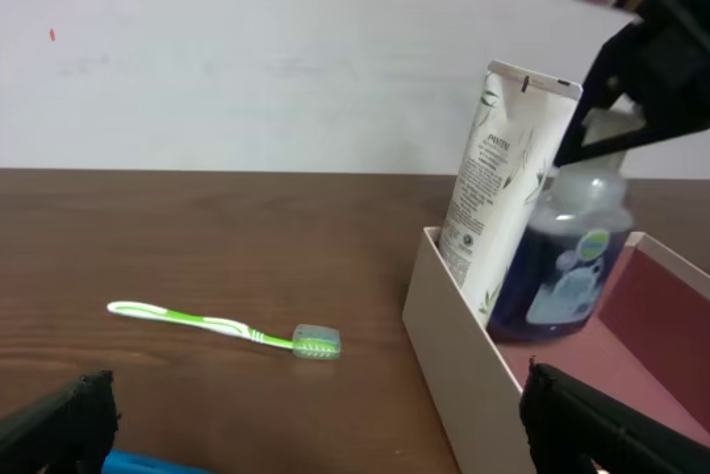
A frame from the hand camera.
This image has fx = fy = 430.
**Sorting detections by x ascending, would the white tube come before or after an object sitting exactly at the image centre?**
after

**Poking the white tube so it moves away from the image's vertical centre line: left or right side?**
left

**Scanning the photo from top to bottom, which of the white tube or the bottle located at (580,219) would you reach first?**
the white tube

